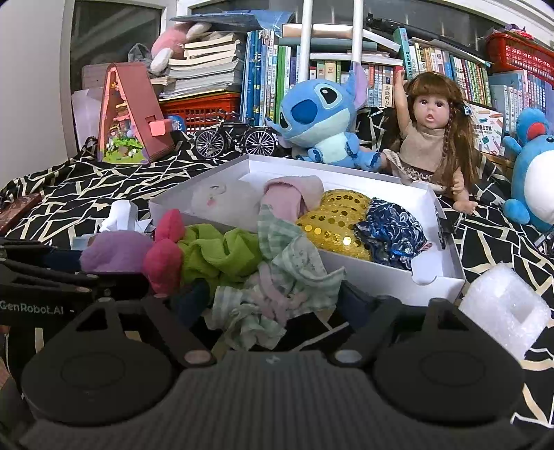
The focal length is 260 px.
What distance is the green checked cloth at (277,276) from the camera at, in cm? -> 14.4 cm
is pixel (105,318) behind pixel (292,263) depth-wise
Return a boolean. -> False
hey which is further back, pixel (105,169) or pixel (327,268) -> Pixel (105,169)
What's the length of the vector from the green checked cloth at (277,276) to pixel (292,263), in cm? -> 1.3 cm
Estimate how far pixel (306,304) lies from pixel (381,129) in the physical scene. Report lengths in cm. -> 45.7 cm
Find the distance between pixel (232,280) and the camera. Report lengths in cm. -> 15.5 cm
